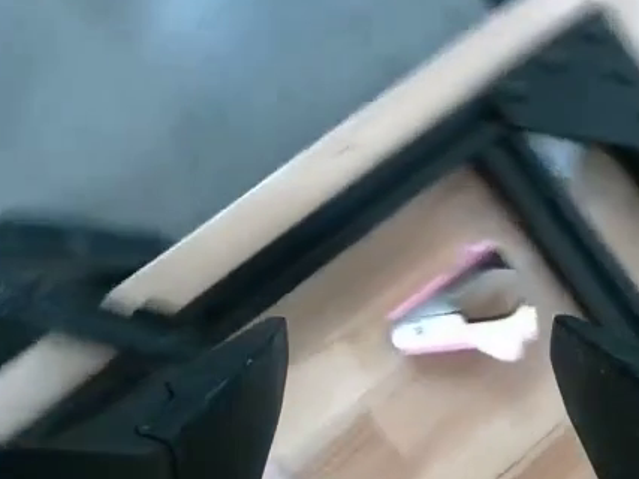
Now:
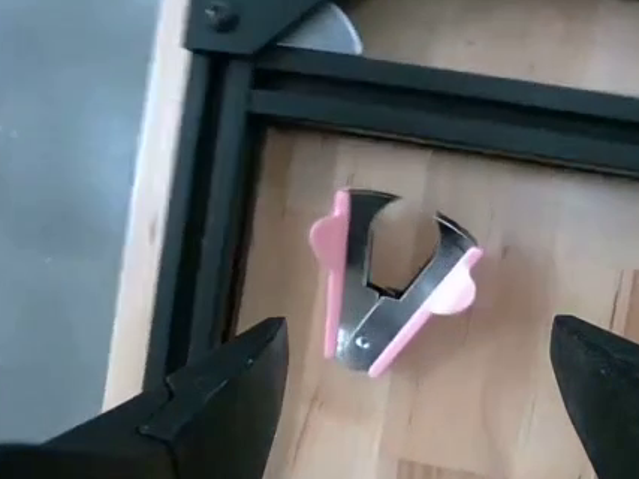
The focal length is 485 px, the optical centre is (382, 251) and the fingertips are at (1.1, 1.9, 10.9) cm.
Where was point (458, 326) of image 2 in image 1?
[472, 366]
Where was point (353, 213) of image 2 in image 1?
[486, 258]
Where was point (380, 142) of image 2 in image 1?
[518, 229]
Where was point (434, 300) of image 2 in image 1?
[482, 341]
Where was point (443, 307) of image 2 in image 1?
[486, 349]
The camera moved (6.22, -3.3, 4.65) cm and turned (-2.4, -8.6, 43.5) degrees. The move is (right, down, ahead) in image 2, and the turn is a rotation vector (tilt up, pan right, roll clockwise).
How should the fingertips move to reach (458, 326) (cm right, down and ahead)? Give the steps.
Same point in image 1: (472, 366)
Lens distortion: small
With the camera's turn undone = (472, 366) rotated by (2.4, 8.6, -43.5) degrees = (593, 227)
Shift in x = 593 - 458 = 135 px
Pixels from centre = 593 - 382 = 211 px
Depth = (focal length · move right - pixels from centre · move ahead) / shift = (485 · 6.22 - 211 · 4.65) / 135 = (3016.7 - 981.15) / 135 = 2035.55 / 135 = 15.1 cm
Right of the camera = (x - centre x) · depth / focal length = (458 - 382) · 15.1 / 485 = 2.4 cm
Down from the camera = (y - centre y) · depth / focal length = (326 - 251) · 15.1 / 485 = 2.3 cm
Offset = (right, down, depth) - fingertips = (2.4, 2.3, 15.1) - (1.1, 1.9, 10.9) = (1.3, 0.4, 4.2) cm
Between the fingers? no
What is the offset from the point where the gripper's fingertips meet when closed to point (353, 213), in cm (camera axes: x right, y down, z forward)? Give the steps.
Same point in image 1: (486, 258)
Lens distortion: small
With the camera's turn undone = (486, 258) rotated by (2.4, 8.6, -43.5) degrees = (526, 135)
Shift in x = 526 - 353 = 173 px
Pixels from centre = 526 - 382 = 144 px
Depth = (focal length · move right - pixels from centre · move ahead) / shift = (485 · 6.22 - 144 · 4.65) / 173 = (3016.7 - 669.6) / 173 = 2347.1 / 173 = 13.6 cm
Right of the camera = (x - centre x) · depth / focal length = (353 - 382) · 13.6 / 485 = -0.8 cm
Down from the camera = (y - centre y) · depth / focal length = (213 - 251) · 13.6 / 485 = -1.1 cm
Offset = (right, down, depth) - fingertips = (-0.8, -1.1, 13.6) - (1.1, 1.9, 10.9) = (-1.9, -3.0, 2.7) cm
Between the fingers? no
